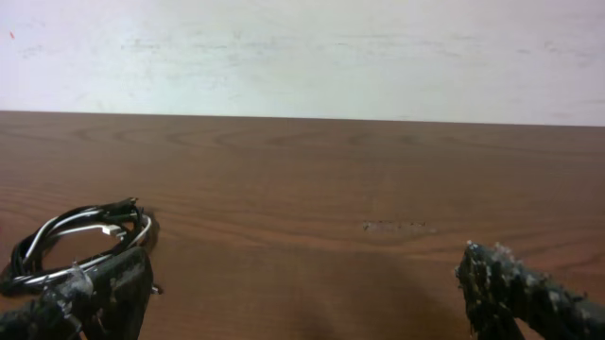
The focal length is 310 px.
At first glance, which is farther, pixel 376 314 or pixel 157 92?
pixel 157 92

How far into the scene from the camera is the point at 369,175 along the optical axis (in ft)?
1.440

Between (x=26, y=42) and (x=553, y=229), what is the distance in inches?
37.28

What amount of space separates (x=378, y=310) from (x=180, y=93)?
1.842 ft

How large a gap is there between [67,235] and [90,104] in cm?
43.9

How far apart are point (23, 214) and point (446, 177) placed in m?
0.565

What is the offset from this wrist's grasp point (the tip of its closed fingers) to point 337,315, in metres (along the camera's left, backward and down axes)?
(-0.032, -0.165, 0.091)

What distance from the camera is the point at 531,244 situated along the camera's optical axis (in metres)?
0.319

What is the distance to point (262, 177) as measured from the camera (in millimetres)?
446

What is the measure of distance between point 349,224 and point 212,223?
16.1 cm

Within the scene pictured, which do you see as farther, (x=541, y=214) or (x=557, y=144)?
(x=557, y=144)

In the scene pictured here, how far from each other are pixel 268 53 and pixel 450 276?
1.532ft

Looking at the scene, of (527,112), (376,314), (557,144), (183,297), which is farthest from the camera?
(527,112)

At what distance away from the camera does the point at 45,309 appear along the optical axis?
0.064 m

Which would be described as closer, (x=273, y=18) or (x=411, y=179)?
(x=411, y=179)

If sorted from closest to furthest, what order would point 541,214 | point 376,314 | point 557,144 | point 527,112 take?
1. point 376,314
2. point 541,214
3. point 557,144
4. point 527,112

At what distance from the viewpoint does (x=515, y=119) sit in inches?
22.29

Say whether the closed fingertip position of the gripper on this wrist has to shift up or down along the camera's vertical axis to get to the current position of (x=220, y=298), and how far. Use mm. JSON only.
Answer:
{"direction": "down", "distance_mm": 84}

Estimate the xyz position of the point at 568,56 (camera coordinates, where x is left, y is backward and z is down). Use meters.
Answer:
(-0.444, -0.502, -0.186)

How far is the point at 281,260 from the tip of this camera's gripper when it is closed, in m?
0.227

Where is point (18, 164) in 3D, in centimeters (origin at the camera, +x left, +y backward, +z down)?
(46.4, -50.1, -0.6)

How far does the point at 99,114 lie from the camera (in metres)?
0.681

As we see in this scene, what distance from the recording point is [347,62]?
1.831 ft

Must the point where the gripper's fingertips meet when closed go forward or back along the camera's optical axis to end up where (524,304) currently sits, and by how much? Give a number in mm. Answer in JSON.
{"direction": "back", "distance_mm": 29}

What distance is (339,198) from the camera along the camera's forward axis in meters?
0.396

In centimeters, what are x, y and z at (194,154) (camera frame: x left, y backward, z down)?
(17.5, -50.9, -2.3)

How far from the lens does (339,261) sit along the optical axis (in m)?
0.310
